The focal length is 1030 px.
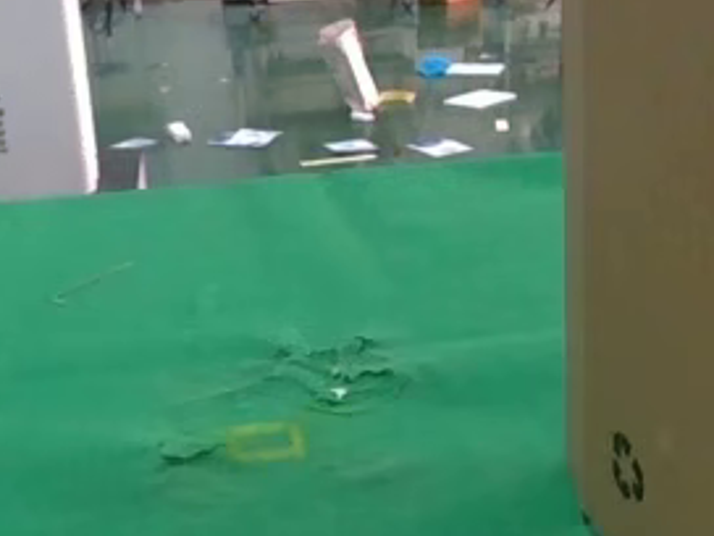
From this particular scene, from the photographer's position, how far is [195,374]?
52.7 centimetres

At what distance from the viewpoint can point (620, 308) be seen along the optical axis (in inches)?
13.53

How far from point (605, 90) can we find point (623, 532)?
0.513 ft

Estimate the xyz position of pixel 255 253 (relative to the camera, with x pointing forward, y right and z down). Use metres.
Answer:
(0.691, -0.069, -0.010)

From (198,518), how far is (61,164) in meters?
2.008

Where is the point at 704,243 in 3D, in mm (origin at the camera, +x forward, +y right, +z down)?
(285, 90, -6)

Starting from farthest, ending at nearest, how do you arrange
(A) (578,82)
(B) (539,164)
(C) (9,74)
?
1. (C) (9,74)
2. (B) (539,164)
3. (A) (578,82)

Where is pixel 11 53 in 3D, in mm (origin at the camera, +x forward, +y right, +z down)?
(2181, -749, -467)

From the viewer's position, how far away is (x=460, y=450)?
0.461 metres

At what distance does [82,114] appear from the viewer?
2326mm

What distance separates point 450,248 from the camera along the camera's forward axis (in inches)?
27.27

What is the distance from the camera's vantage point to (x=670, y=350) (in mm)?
314

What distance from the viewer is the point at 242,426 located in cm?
47.7

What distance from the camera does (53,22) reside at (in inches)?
85.84

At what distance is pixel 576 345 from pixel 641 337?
5.6 centimetres

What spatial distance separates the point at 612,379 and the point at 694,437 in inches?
2.13

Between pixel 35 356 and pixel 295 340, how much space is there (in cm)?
14.3

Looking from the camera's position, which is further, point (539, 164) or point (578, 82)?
point (539, 164)

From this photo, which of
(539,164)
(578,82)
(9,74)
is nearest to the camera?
(578,82)

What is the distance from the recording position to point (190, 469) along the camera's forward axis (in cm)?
44.2

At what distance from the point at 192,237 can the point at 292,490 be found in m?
0.326

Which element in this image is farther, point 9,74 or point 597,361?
point 9,74
